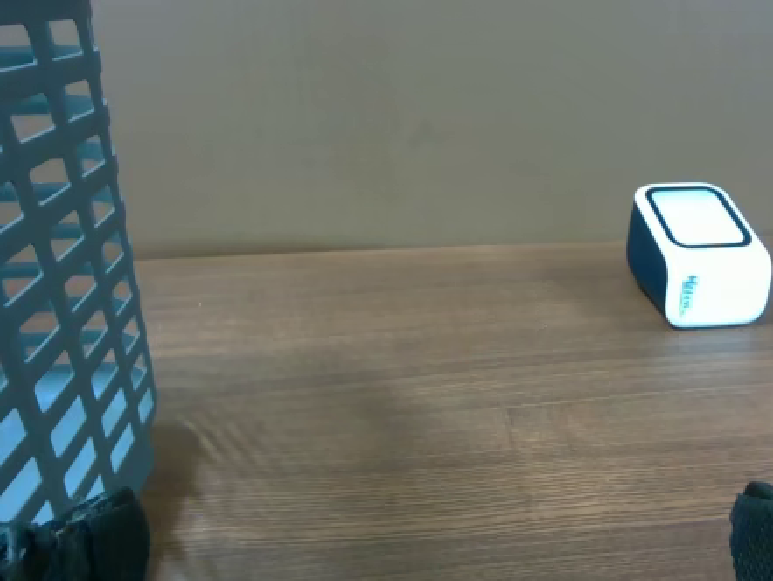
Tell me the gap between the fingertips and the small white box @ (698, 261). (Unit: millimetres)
Approximately 413 millimetres
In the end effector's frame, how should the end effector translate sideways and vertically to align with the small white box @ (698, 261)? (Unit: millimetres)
Right: 201 millimetres / down: 86 millimetres
